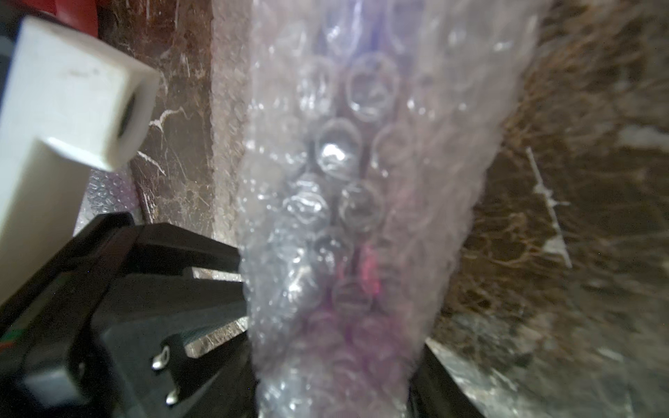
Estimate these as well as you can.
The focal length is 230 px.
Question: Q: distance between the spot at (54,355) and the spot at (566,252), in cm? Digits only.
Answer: 14.4

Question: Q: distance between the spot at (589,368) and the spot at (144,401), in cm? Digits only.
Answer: 14.7

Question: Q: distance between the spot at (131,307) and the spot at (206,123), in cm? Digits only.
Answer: 13.4

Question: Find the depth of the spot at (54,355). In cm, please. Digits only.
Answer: 6.2

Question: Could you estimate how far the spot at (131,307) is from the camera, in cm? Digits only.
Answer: 7.8

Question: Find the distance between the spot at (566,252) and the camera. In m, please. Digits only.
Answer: 0.069

